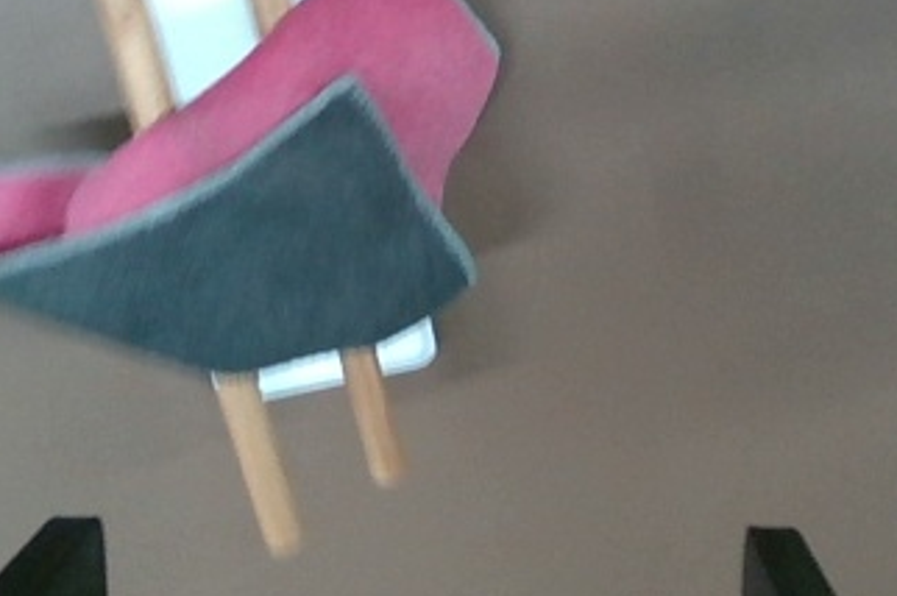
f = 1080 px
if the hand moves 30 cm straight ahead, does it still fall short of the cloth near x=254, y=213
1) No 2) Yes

1

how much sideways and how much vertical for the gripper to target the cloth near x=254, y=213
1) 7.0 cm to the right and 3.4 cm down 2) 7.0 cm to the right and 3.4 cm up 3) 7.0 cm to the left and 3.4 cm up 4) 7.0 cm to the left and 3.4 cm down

3

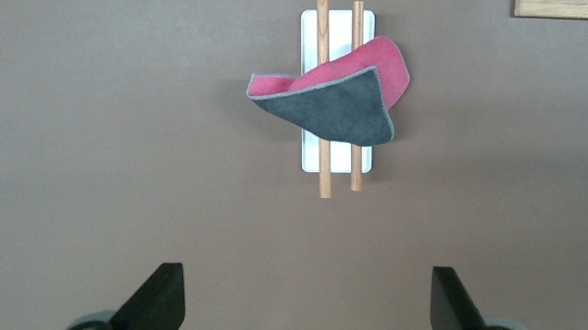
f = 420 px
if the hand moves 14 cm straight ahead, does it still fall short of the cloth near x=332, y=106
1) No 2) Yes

2

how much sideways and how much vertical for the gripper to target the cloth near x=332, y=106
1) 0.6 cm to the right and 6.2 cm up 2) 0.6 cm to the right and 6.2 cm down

1

